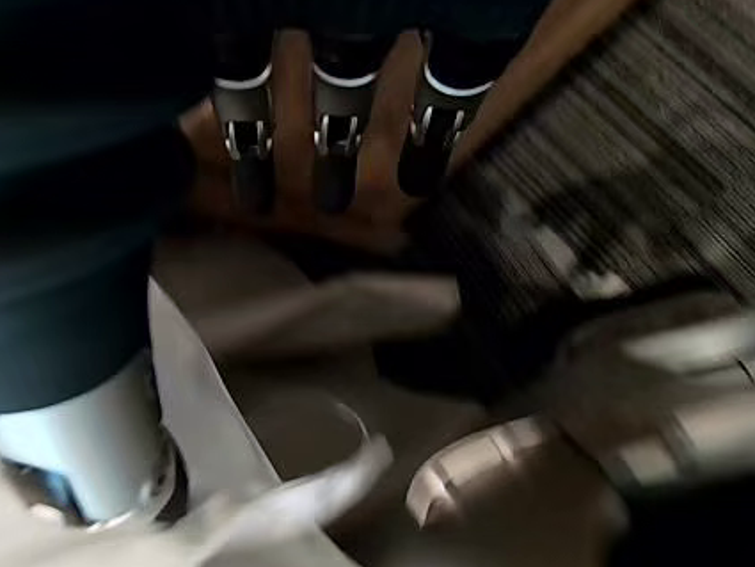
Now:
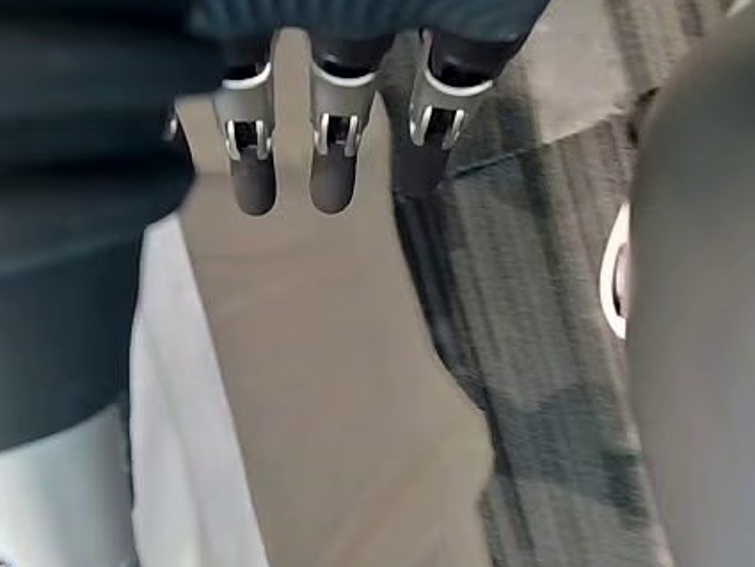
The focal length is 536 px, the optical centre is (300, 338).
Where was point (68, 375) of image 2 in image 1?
on the gripper
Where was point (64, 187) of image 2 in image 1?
on the gripper
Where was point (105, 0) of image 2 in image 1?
on the gripper
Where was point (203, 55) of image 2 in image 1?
on the gripper
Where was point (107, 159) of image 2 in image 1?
on the gripper
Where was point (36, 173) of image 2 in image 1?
on the gripper
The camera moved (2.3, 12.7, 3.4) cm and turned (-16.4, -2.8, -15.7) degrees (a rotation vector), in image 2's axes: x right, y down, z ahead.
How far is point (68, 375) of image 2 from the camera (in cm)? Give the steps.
Same point in image 1: it moves with the camera, so can't triangulate
Depth ~ 6.8 cm
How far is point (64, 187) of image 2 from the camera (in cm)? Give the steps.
Same point in image 1: it moves with the camera, so can't triangulate
Depth ~ 5.5 cm
